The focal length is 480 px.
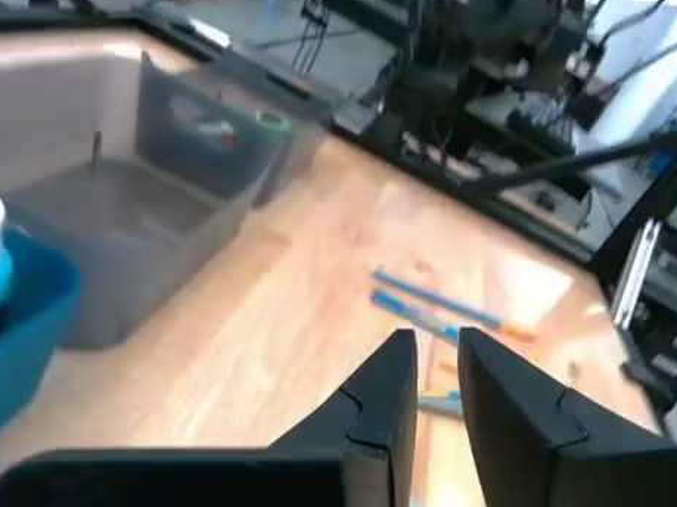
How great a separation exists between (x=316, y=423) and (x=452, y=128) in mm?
951

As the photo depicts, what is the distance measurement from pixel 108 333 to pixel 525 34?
0.384 metres

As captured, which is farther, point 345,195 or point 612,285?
point 612,285

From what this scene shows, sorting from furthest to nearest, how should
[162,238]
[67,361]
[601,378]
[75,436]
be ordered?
[601,378] → [162,238] → [67,361] → [75,436]

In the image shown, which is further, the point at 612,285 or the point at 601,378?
the point at 612,285

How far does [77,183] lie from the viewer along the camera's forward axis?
14.07 inches

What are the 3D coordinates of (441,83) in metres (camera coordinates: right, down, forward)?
(0.131, -0.214, 0.590)

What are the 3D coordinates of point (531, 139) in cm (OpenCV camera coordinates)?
(36.4, -21.5, 86.5)

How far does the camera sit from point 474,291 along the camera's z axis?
0.470 meters

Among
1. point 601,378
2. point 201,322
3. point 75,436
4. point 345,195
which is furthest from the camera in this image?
point 345,195

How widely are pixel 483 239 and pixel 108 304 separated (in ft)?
1.482

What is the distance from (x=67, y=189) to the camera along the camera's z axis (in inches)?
13.74

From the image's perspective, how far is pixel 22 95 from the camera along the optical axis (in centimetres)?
29.9

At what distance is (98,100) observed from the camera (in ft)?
1.181

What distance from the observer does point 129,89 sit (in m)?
0.374

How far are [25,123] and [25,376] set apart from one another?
17.7 cm

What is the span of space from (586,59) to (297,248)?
0.324 metres

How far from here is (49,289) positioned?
8.29 inches

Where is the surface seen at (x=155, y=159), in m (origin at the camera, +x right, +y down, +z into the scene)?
(-0.146, -0.076, 0.403)

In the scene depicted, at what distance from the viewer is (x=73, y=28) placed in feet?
1.880

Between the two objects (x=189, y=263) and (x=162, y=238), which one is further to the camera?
(x=162, y=238)

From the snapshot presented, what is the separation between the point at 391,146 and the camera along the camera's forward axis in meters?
0.649
